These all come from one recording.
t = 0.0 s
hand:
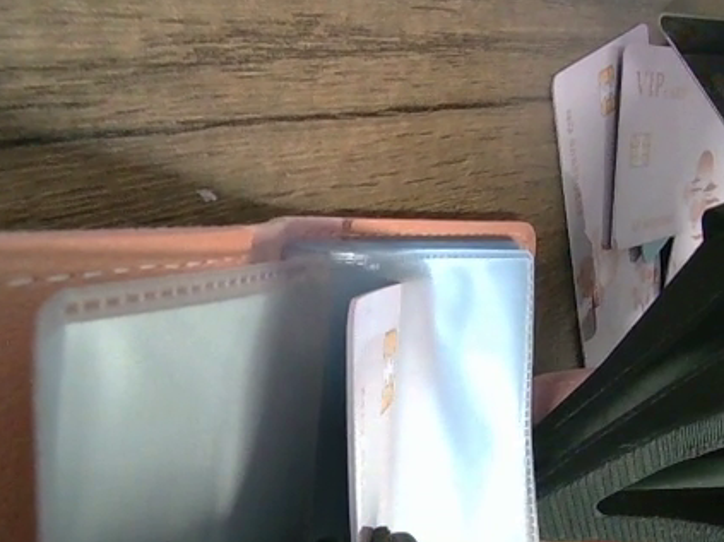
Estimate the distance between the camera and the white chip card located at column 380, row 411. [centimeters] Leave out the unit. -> 10.3
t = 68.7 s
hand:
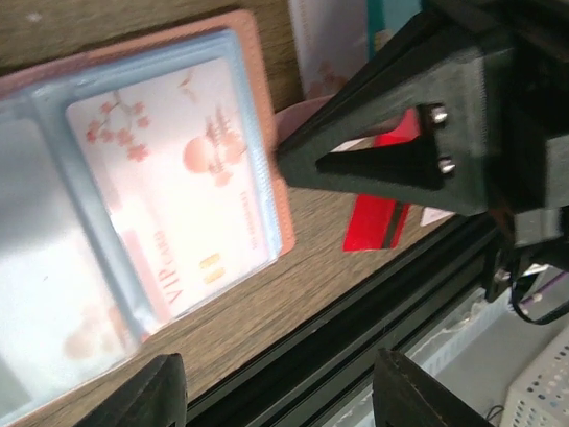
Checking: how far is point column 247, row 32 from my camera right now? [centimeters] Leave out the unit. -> 14.7
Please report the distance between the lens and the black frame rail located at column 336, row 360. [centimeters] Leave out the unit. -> 26.4
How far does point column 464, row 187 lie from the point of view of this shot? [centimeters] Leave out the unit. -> 14.7
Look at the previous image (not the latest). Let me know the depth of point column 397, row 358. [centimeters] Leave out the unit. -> 11.0
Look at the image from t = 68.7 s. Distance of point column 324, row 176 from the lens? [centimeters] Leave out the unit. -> 16.2
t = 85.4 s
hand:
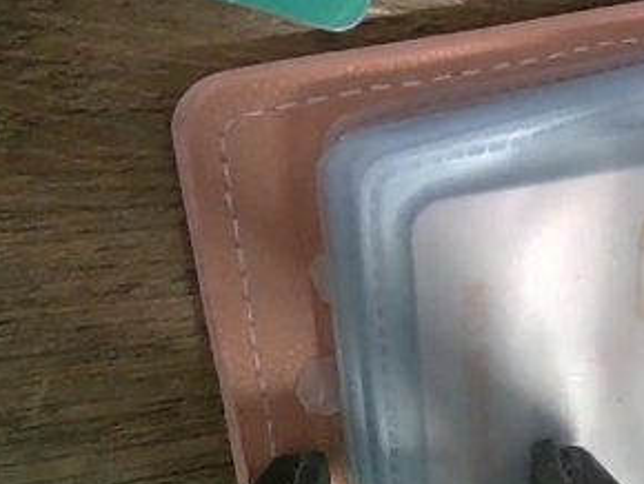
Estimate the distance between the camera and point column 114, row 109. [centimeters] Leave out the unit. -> 7.5
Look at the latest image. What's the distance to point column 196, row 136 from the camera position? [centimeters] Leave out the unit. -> 7.7
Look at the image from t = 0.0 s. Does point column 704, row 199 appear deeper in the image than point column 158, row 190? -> yes
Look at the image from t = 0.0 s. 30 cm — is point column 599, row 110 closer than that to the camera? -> yes
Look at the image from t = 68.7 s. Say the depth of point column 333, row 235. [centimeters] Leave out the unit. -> 22.0
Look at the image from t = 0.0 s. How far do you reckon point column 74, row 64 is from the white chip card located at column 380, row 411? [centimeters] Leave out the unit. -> 6.3
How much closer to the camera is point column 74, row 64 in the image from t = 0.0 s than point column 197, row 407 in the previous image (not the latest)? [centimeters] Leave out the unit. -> 12.9
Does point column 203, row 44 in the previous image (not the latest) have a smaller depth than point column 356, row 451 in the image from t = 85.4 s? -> no
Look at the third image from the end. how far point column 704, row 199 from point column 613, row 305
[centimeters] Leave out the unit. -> 6.2
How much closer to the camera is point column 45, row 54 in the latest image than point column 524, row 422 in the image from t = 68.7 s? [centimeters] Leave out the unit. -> 49.9
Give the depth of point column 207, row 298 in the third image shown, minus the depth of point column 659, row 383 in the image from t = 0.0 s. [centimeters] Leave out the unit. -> -6.5
